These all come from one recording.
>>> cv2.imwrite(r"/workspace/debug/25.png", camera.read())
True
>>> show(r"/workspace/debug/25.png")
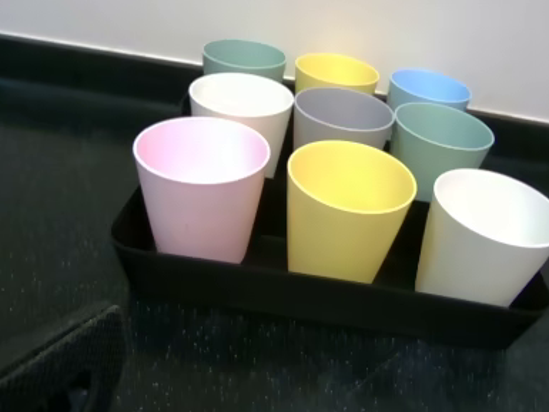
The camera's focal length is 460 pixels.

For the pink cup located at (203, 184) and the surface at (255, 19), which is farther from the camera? The surface at (255, 19)
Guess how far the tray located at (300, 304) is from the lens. About 28.4 centimeters
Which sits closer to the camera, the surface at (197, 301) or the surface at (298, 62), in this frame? The surface at (197, 301)
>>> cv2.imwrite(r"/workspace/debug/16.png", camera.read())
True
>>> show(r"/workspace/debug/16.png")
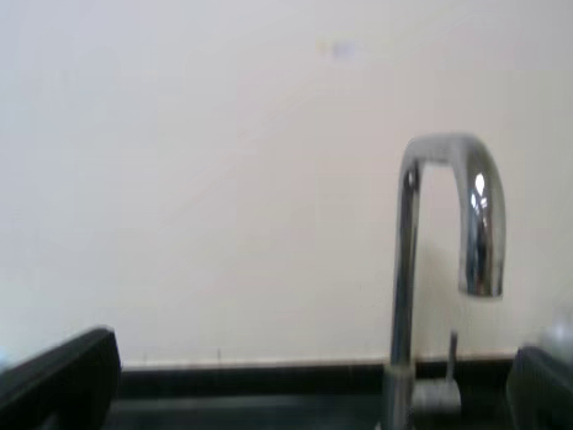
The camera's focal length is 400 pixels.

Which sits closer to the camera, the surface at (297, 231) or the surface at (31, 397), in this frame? The surface at (31, 397)
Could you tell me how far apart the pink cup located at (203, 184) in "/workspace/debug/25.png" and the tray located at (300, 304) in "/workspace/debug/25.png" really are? About 9.5 centimeters
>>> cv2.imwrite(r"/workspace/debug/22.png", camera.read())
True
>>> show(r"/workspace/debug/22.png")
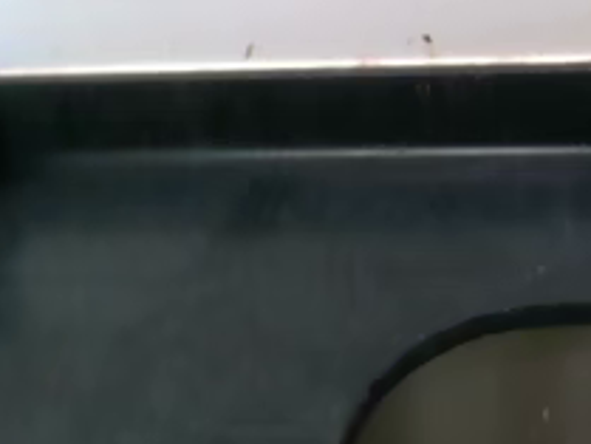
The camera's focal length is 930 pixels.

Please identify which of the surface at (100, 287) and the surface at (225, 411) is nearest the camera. The surface at (225, 411)
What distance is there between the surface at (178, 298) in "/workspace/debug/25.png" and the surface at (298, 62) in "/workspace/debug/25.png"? About 26.3 centimeters
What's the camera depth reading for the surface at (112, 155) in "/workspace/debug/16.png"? About 40.3 centimeters
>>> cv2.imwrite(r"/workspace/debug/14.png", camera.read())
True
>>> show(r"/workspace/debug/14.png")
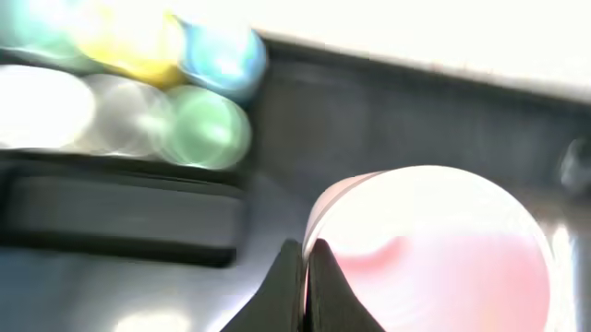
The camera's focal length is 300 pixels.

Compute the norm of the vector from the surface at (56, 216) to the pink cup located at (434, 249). About 38.3 centimeters
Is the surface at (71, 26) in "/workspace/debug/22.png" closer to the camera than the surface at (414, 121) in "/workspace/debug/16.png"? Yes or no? No
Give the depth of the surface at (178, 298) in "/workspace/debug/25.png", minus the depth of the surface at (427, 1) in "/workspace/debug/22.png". -23.1 centimeters
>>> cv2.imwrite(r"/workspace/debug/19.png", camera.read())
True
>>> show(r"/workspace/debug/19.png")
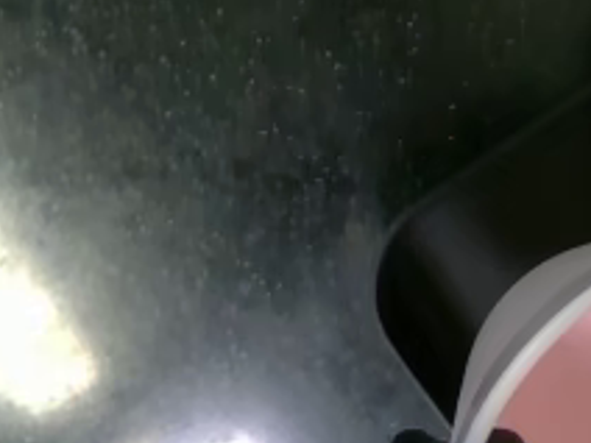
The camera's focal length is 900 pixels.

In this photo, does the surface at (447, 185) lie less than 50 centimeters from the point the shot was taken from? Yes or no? Yes
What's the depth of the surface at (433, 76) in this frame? About 22.4 centimeters
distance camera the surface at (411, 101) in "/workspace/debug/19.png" About 22.5 centimeters
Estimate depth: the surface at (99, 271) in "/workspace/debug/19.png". About 22.8 centimeters
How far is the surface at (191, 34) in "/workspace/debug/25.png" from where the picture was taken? About 50.7 centimeters
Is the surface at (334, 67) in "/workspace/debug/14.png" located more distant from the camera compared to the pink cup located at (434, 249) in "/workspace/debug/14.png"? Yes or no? Yes
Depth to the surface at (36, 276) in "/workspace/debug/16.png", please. About 42.7 centimeters
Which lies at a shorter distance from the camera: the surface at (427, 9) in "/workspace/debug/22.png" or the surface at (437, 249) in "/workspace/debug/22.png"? The surface at (437, 249) in "/workspace/debug/22.png"
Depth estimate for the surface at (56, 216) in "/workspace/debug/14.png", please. About 33.3 centimeters
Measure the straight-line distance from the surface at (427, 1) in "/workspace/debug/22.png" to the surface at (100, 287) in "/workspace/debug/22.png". About 24.3 centimeters
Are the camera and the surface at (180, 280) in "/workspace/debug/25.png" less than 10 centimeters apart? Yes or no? No
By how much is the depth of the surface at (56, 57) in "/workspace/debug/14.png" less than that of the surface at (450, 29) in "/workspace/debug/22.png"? 24.6 centimeters
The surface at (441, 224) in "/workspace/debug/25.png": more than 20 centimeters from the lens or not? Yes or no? Yes
